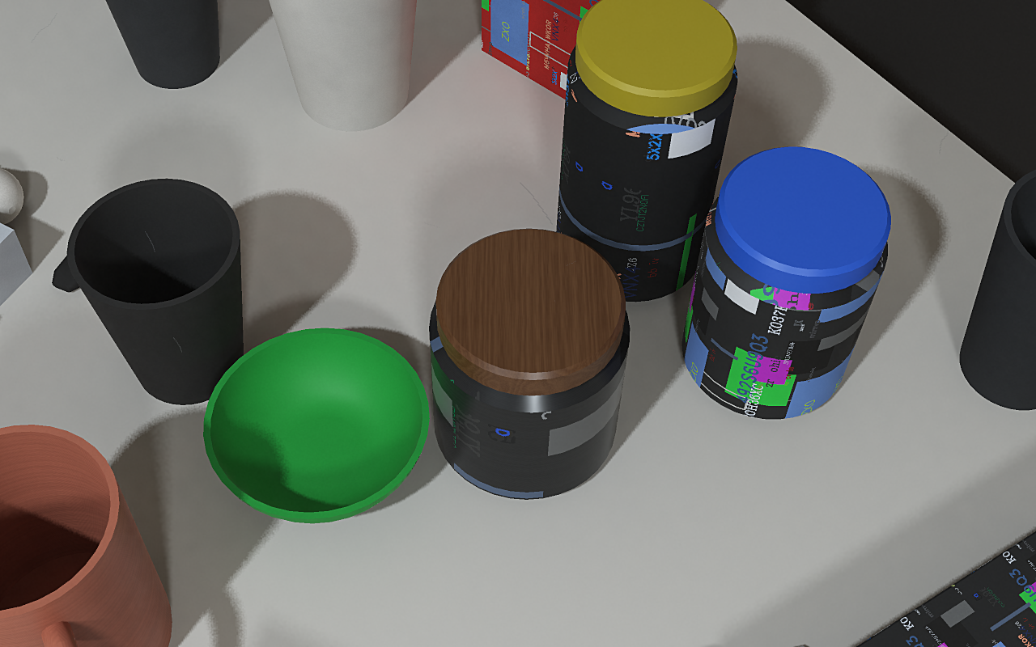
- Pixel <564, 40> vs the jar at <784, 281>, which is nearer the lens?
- Pretty sure it's the jar at <784, 281>.
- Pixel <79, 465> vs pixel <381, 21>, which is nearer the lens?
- Pretty sure it's pixel <79, 465>.
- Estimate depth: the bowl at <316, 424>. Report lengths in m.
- Depth: 0.609 metres.
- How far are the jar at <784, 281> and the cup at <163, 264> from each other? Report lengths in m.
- Estimated: 0.278 metres.
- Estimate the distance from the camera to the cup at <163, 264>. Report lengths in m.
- Approximately 0.615 metres.
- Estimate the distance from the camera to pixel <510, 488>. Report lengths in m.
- Maybe 0.579 metres.
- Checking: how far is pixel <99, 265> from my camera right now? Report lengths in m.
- Around 0.585 metres.
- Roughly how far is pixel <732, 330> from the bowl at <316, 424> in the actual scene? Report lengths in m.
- They're about 0.190 metres apart.
